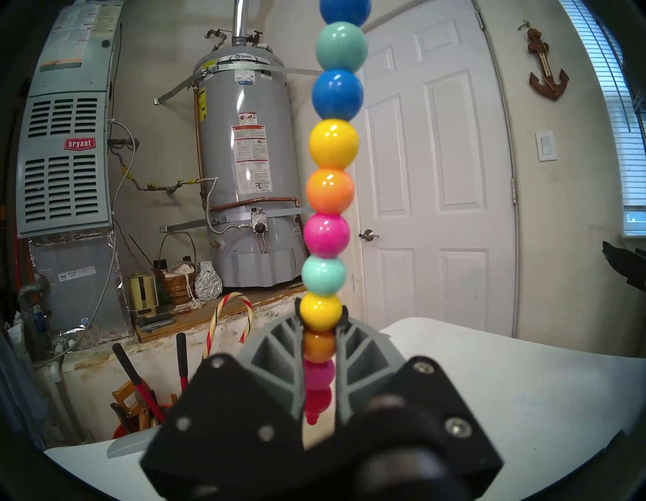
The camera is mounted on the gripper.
Depth of the marker at 329,192 from the viewer?
(A) 16.8 centimeters (B) 8.1 centimeters (C) 35.0 centimeters (D) 3.9 centimeters
Answer:
B
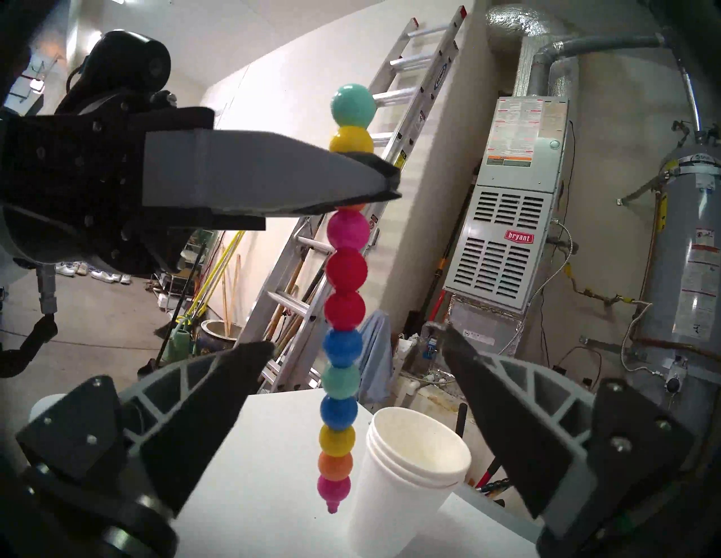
Depth of the stacked cups at 409,468 from the viewer?
(A) 28.7 centimeters (B) 46.5 centimeters (C) 17.8 centimeters
Answer:
C
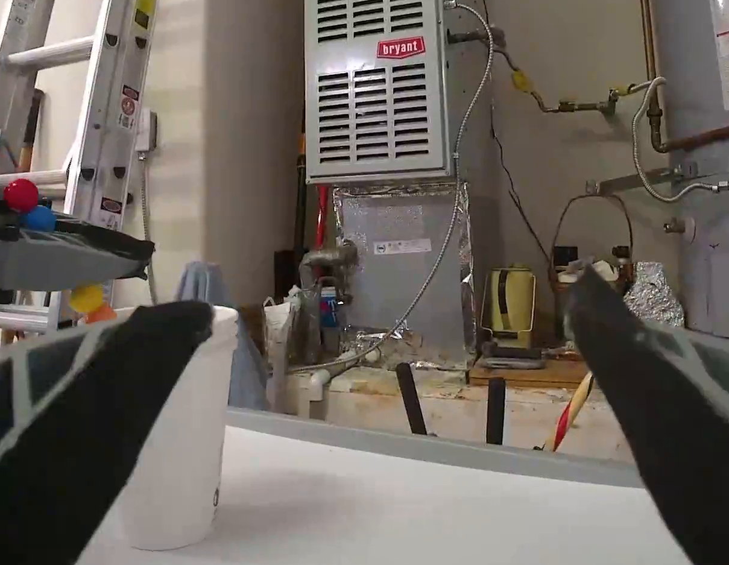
Depth of the spot at pixel 448,232 from the viewer?
(A) 43.9 centimeters (B) 24.0 centimeters (C) 80.1 centimeters (D) 146.3 centimeters
Answer:
D
